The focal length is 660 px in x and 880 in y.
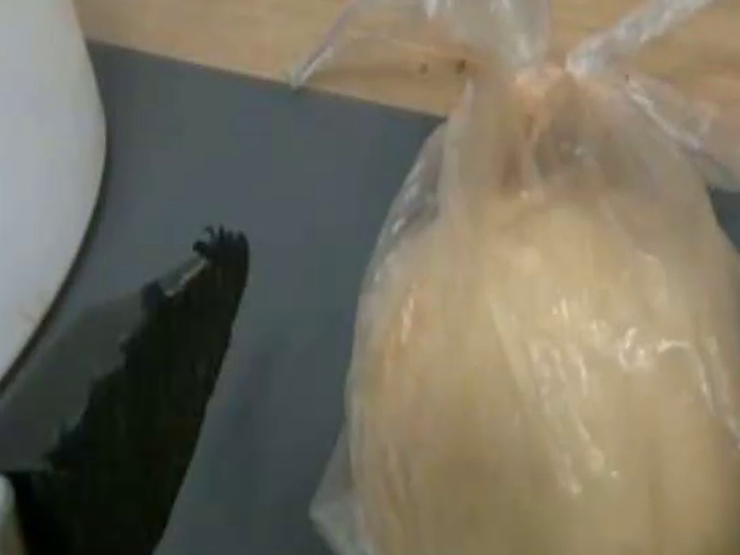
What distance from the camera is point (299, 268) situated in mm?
184

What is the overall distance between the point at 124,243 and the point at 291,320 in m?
0.062

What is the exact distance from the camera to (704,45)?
0.192 m

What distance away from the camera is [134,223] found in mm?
210

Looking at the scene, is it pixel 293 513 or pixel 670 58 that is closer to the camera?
pixel 293 513

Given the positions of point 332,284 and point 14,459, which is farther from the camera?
point 332,284

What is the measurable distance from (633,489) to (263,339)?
108mm

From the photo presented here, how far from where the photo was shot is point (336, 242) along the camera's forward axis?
0.608ft

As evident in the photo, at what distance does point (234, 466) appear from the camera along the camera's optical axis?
0.519 feet

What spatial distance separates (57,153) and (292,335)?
0.262 feet

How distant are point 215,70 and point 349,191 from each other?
0.256 ft

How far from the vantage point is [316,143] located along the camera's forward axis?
209 mm

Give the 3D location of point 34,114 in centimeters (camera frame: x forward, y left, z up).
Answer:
(18.7, 8.7, 3.3)

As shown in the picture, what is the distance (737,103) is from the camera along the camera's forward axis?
0.578ft

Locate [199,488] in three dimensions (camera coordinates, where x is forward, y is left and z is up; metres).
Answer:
(0.158, 0.038, -0.036)

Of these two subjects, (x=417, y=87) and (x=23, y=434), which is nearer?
(x=23, y=434)

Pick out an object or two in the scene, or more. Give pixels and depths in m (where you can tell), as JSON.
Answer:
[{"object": "whole ball", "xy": [569, 419]}, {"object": "mat", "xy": [265, 176], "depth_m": 0.207}]

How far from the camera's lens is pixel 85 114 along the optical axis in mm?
210
